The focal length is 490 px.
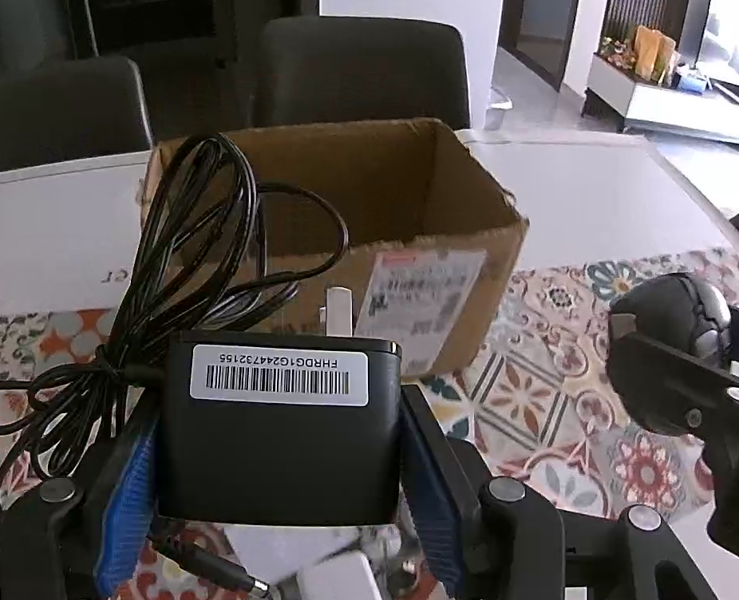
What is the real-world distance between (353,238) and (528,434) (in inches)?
9.36

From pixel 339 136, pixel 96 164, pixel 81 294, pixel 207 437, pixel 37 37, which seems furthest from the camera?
pixel 37 37

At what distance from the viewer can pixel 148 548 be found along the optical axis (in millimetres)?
280

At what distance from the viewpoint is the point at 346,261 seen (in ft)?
0.902

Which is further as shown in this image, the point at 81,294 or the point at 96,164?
the point at 96,164

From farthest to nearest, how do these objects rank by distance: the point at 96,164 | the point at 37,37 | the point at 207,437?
the point at 37,37, the point at 96,164, the point at 207,437

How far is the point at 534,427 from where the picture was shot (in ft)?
1.245

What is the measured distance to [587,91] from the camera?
252.0 centimetres

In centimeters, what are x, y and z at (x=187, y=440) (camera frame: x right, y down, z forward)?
(-3.6, 2.9, 9.2)

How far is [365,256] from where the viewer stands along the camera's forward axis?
27.6 cm

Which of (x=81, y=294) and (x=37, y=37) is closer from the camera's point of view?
(x=81, y=294)

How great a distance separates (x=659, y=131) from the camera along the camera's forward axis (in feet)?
7.759

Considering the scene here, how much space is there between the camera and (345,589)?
259mm

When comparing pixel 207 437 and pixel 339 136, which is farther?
pixel 339 136

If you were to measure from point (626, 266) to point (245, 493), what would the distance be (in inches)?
21.83

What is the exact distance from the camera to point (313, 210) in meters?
0.424

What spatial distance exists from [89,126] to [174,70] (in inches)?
93.49

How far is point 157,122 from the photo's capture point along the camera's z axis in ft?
6.908

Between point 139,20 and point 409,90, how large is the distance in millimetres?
2881

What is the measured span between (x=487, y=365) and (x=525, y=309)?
0.280 feet

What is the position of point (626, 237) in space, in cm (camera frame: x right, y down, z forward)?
(33.6, -7.4, 56.9)

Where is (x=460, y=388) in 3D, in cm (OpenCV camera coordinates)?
(7.7, 7.3, 40.1)

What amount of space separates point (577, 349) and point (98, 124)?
695 millimetres
